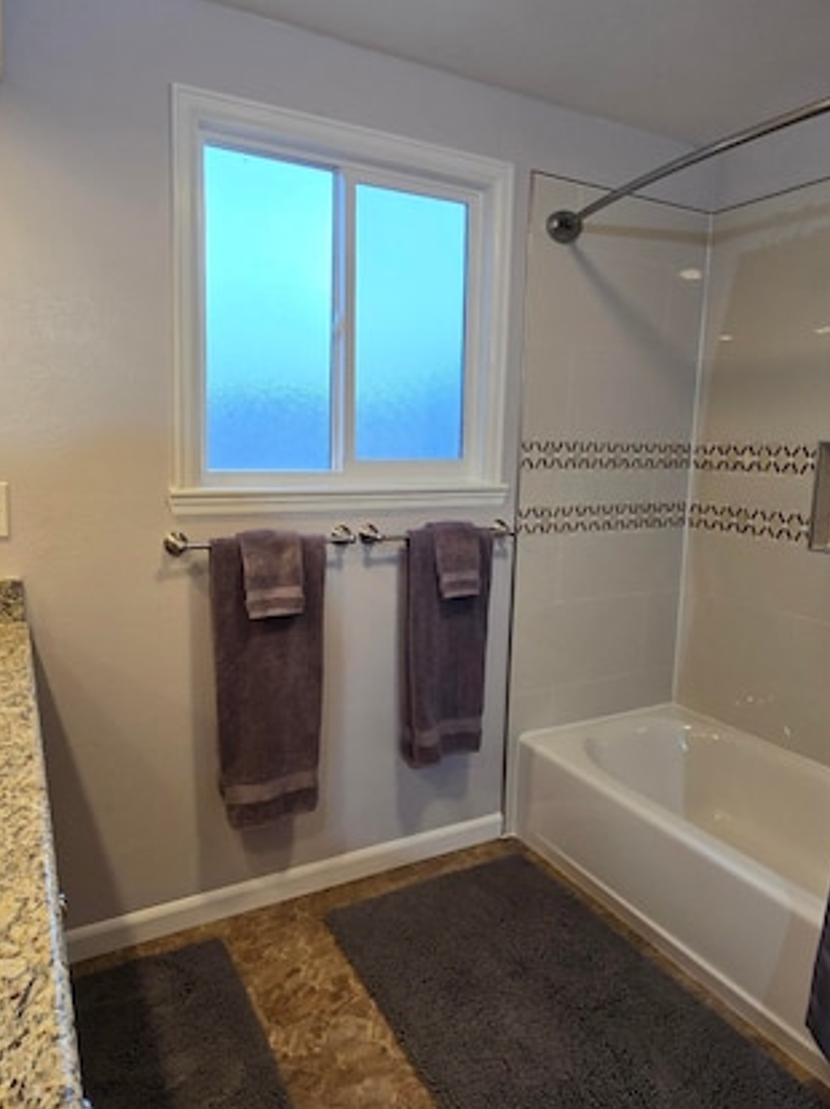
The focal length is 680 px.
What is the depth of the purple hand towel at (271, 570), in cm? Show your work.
Endpoints: (271, 531), (271, 619)
True size ≈ 22.0 cm
Size in the image = 619 − 531 = 88 px
Distance = focal length × true size ÷ size in the image = 680 × 22.0 ÷ 88 = 170.0 cm
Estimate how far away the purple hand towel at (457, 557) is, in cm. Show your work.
Endpoints: (457, 523), (457, 600)
True size ≈ 22.2 cm
Size in the image = 600 − 523 = 77 px
Distance = focal length × true size ÷ size in the image = 680 × 22.2 ÷ 77 = 196.1 cm
